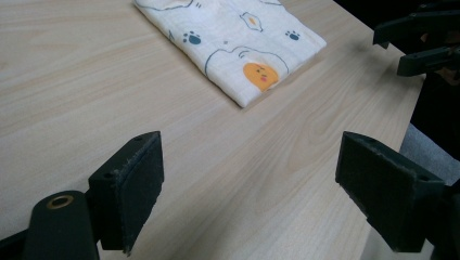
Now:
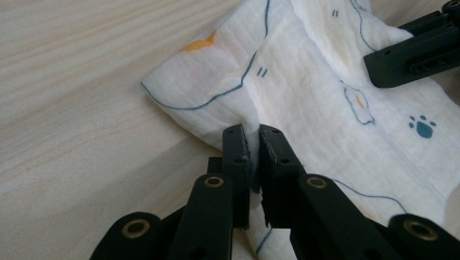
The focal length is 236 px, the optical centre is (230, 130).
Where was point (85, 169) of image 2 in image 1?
[64, 31]
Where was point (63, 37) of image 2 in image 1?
out of view
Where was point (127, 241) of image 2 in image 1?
on the gripper
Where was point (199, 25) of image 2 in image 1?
out of view
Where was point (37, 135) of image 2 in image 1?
[32, 12]
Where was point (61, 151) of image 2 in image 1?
[48, 21]
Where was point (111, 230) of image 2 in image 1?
on the gripper
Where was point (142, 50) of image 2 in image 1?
out of view
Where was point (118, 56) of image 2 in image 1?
out of view
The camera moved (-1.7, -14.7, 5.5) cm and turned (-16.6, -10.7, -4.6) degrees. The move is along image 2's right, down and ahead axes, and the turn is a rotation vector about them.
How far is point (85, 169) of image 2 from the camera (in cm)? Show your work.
Same point in image 1: (64, 31)
Lens distortion: small
Without the rotation = (64, 31) rotated by (16.6, 10.7, 4.6) degrees = (111, -59)
Shift in y = -59 − 169 = -228 px
Pixels from centre = -59 − 130 = -189 px
Depth = (focal length × move down − pixels from centre × move ahead) ÷ shift = (236 × (-14.7) − (-189) × 5.5) ÷ (-228) = (-3469.2 − (-1039.5)) ÷ (-228) = -2429.7 ÷ (-228) = 10.7 cm
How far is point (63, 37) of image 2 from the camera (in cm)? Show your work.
Same point in image 1: out of view, so can't triangulate
Depth by eye ≈ 11.8 cm
